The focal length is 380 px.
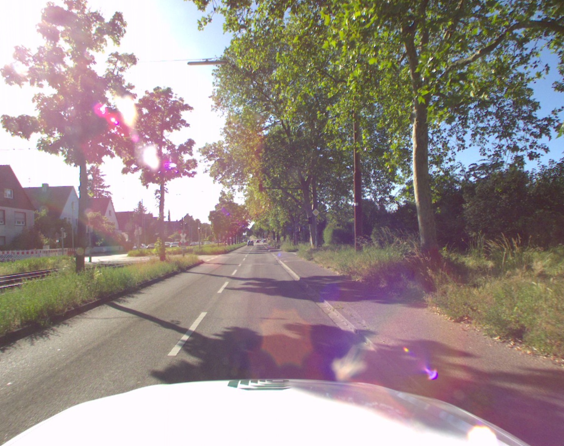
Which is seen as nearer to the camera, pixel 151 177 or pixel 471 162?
pixel 471 162

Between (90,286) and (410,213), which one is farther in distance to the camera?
(410,213)

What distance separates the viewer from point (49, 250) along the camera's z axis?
38.6 meters

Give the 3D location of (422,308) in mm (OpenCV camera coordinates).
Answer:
(2662, 1631, 7402)

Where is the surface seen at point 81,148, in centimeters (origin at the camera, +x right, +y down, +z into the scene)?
(-597, -217, 1076)

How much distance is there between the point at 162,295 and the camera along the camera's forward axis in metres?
10.2

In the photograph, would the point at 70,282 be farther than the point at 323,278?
No

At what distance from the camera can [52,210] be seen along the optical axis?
2197 inches

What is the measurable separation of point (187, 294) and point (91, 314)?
122 inches

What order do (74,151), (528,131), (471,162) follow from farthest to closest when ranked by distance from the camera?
(471,162) > (528,131) > (74,151)

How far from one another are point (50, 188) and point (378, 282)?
63.6 metres

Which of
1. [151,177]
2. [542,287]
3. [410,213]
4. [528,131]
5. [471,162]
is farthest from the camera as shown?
[410,213]

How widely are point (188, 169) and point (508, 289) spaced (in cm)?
1920

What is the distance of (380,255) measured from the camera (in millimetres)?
12921

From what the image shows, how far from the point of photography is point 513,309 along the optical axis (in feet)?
16.9

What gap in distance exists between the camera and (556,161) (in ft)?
46.8

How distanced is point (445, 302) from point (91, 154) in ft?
35.0

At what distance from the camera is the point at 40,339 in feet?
18.7

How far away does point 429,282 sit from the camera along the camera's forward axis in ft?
27.6

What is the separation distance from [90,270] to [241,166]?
18.1 meters

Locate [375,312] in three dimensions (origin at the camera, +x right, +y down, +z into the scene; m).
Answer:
(1.72, 1.67, 7.21)

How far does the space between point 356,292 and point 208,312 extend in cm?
393

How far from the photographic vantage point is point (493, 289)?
6.73m
